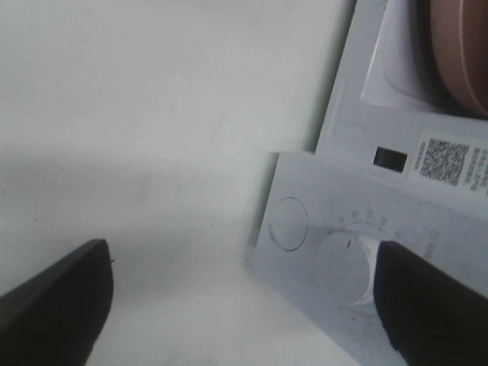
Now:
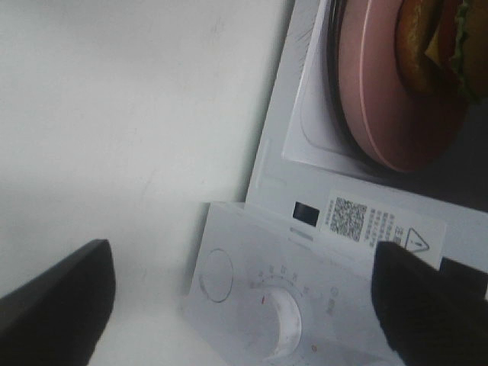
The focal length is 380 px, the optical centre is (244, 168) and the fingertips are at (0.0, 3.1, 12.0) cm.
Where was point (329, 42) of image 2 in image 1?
out of view
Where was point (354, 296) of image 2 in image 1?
[459, 239]
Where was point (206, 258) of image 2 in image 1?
[276, 207]
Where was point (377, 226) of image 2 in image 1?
[481, 167]
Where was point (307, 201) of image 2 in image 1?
[392, 145]
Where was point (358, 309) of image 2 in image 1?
[464, 252]
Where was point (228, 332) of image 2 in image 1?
[303, 280]
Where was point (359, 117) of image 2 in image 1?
[455, 53]
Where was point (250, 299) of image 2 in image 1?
[332, 244]
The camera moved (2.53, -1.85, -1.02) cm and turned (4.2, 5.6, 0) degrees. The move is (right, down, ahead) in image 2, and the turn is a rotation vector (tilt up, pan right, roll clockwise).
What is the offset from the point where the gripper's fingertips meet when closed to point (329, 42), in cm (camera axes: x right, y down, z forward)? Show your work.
In image 1: out of view, so can't triangulate
Depth by eye: about 28.3 cm
Right of the camera = (x - centre x) * depth / focal length = (329 - 244) * 28.3 / 380 = 6.3 cm
Down from the camera = (y - centre y) * depth / focal length = (42 - 168) * 28.3 / 380 = -9.4 cm
Offset = (right, down, depth) - fingertips = (6.3, -9.4, 28.3) - (0.0, 3.1, 12.0) = (6.3, -12.5, 16.3) cm
Between the fingers? no
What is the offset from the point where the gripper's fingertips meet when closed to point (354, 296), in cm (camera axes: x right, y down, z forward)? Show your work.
In image 1: (459, 239)
Lens distortion: small
Without the rotation = (459, 239) rotated by (-4.2, -5.6, 0) degrees = (415, 264)
Parallax in x = 415 - 354 = 61 px
Pixels from centre = 415 - 244 = 171 px
Depth = (focal length * move right - pixels from centre * move ahead) / parallax = (380 * 2.53 - 171 * (-1.02)) / 61 = (961.4 - (-174.42)) / 61 = 1135.82 / 61 = 18.6 cm
Right of the camera = (x - centre x) * depth / focal length = (354 - 244) * 18.6 / 380 = 5.4 cm
Down from the camera = (y - centre y) * depth / focal length = (296 - 168) * 18.6 / 380 = 6.3 cm
Offset = (right, down, depth) - fingertips = (5.4, 6.3, 18.6) - (0.0, 3.1, 12.0) = (5.4, 3.2, 6.6) cm
Between the fingers? no
